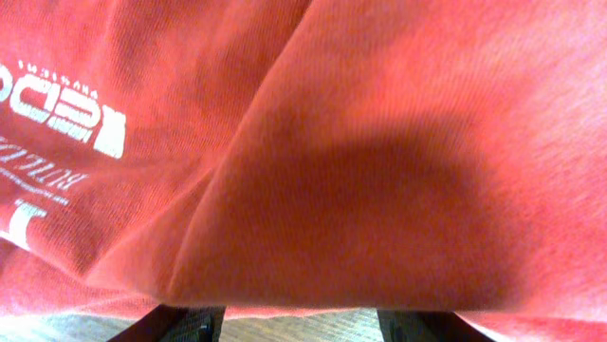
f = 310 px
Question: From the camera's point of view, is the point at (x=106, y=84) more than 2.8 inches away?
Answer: yes

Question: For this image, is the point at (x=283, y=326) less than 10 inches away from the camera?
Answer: yes

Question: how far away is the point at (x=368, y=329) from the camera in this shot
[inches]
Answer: 4.1

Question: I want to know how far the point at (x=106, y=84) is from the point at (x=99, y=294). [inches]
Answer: 2.6

